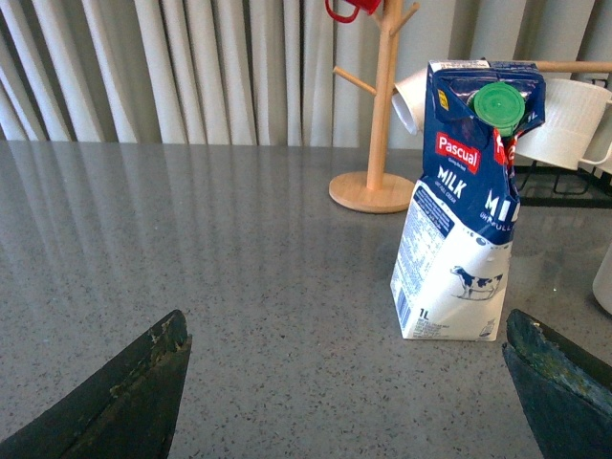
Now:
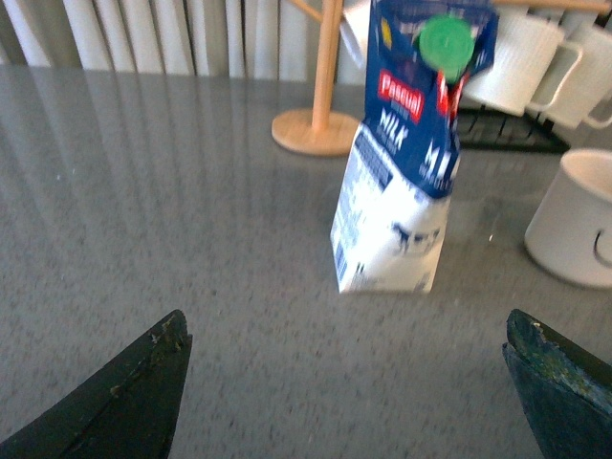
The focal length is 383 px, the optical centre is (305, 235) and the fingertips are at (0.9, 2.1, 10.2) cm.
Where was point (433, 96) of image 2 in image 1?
[490, 151]
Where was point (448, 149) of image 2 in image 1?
[507, 196]
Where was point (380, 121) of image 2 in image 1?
[437, 177]
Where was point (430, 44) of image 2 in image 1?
[484, 106]
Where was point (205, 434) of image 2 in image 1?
out of view
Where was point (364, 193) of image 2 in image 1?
[426, 241]
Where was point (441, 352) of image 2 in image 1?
[513, 401]
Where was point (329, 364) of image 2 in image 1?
[397, 409]
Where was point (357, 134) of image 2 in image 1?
[415, 189]
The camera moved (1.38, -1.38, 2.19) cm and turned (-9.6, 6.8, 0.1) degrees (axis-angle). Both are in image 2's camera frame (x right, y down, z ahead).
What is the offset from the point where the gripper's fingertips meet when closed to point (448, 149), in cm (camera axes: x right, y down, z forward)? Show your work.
In image 1: (507, 196)
Lens distortion: small
Corrected for the turn = (507, 196) rotated by (9.6, -6.8, -0.1) degrees = (457, 133)
Disparity in y = 133 - 149 = -16 px
Pixels from centre = 133 - 235 = -102 px
Depth = (focal length * move down - pixels from centre * move ahead) / disparity = (383 * (-1.38) - (-102) * 2.19) / (-16) = (-528.54 - (-223.38)) / (-16) = -305.16 / (-16) = 19.1 cm
Right of the camera = (x - centre x) * depth / focal length = (448 - 305) * 19.1 / 383 = 7.1 cm
Down from the camera = (y - centre y) * depth / focal length = (149 - 235) * 19.1 / 383 = -4.3 cm
Offset = (right, down, depth) - fingertips = (7.1, -4.3, 19.1) - (0.9, 2.1, 10.2) = (6.2, -6.4, 8.9) cm
Between the fingers? no
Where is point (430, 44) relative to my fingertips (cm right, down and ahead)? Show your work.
In image 1: (484, 106)
Lens distortion: small
Corrected for the turn = (484, 106) rotated by (9.6, -6.8, -0.1) degrees = (442, 38)
Disparity in x = 442 - 430 = 12 px
Pixels from centre = 442 - 305 = 137 px
Depth = (focal length * move right - pixels from centre * move ahead) / disparity = (383 * 1.38 - 137 * 2.19) / 12 = (528.54 - 300.03) / 12 = 228.51 / 12 = 19.0 cm
Right of the camera = (x - centre x) * depth / focal length = (430 - 305) * 19.0 / 383 = 6.2 cm
Down from the camera = (y - centre y) * depth / focal length = (44 - 235) * 19.0 / 383 = -9.5 cm
Offset = (right, down, depth) - fingertips = (6.2, -9.5, 19.0) - (0.9, 2.1, 10.2) = (5.3, -11.6, 8.8) cm
Between the fingers? no
